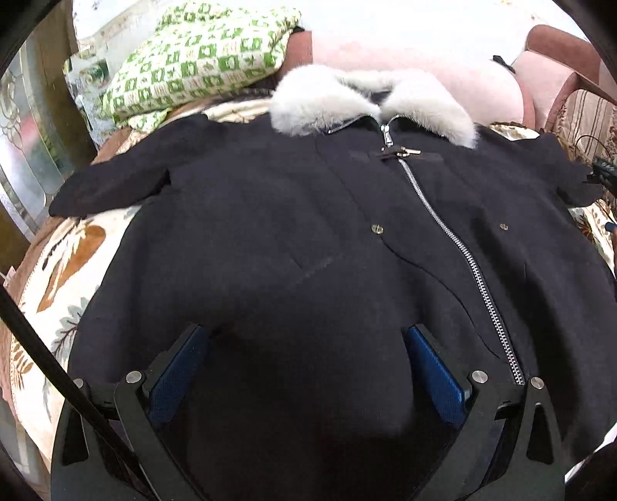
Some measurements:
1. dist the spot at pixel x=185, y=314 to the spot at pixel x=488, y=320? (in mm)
186 mm
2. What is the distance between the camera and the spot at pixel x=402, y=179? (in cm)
23.3 cm
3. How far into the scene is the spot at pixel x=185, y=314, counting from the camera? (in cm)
11.9 cm
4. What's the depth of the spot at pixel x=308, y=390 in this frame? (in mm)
92 mm
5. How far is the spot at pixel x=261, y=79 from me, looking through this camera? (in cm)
44.0 cm
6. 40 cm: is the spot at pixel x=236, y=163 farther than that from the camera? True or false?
false
